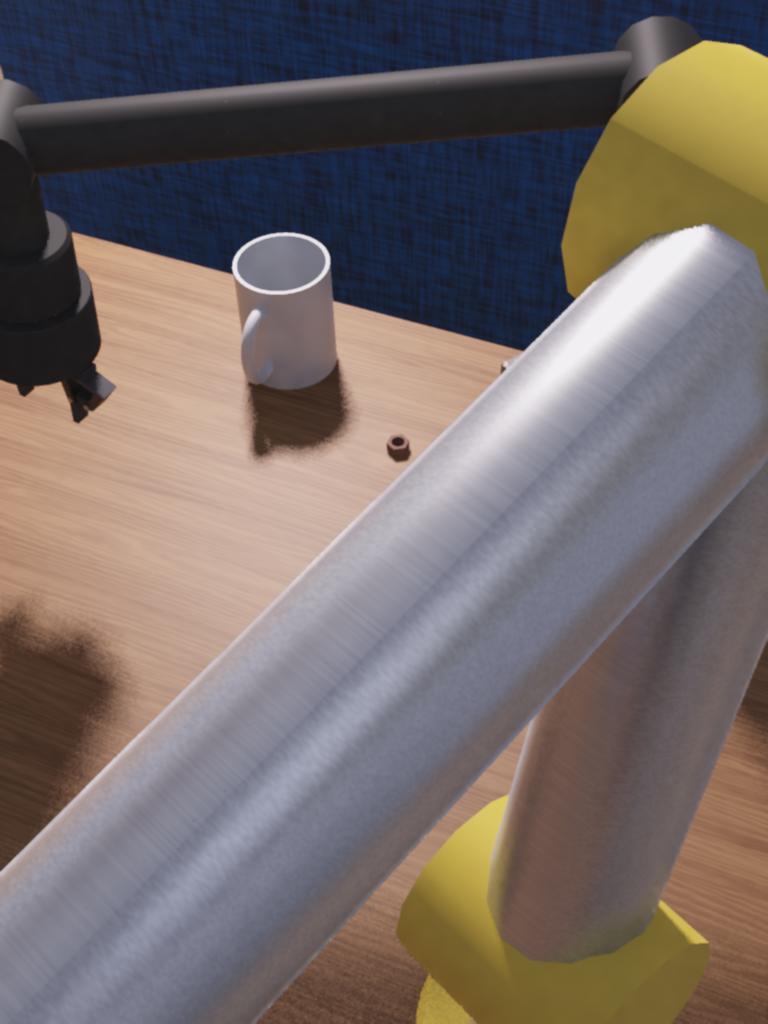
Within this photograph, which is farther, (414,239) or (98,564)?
(414,239)

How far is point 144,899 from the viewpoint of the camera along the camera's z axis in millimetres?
412

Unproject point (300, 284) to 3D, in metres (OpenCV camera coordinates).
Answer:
(-0.070, -0.192, 1.282)

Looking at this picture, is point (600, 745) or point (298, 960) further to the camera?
point (600, 745)

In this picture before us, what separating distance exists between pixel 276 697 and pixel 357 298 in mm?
1402

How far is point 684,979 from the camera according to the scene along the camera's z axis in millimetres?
767

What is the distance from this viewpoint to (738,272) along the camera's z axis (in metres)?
0.485

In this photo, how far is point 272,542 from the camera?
115.6 cm

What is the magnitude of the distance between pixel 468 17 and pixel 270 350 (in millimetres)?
453

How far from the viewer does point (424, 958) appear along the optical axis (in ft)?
2.559

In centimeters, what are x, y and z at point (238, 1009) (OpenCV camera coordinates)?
(-4.1, 13.9, 42.5)

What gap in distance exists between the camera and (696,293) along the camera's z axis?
1.585 feet

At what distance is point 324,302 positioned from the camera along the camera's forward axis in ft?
4.025

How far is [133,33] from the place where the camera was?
1664mm

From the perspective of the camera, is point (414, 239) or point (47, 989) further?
point (414, 239)

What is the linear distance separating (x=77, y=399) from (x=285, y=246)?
0.272 m

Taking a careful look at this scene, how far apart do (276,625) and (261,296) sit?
777 millimetres

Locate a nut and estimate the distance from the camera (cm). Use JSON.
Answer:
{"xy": [398, 441], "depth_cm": 122.0}
